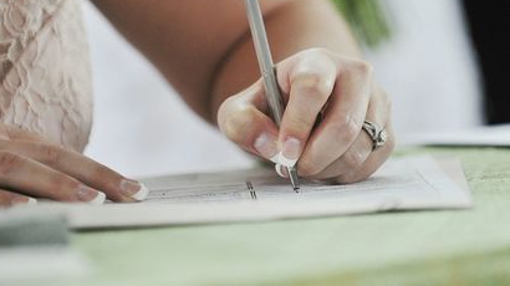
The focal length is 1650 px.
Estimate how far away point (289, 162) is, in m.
0.944
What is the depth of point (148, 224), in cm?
79.7
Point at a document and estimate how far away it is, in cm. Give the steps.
Location: (279, 197)
Edges: (32, 208), (465, 182)
Apparent span = √((465 − 32)² + (208 − 182)²) = 434 px
Physical span ≈ 23.4 cm
Depth = focal length × physical span ÷ apparent span = 1650 × 23.4 ÷ 434 = 89.0 cm
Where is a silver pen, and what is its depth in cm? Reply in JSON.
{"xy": [265, 56], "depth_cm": 97.6}
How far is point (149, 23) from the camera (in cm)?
128.5
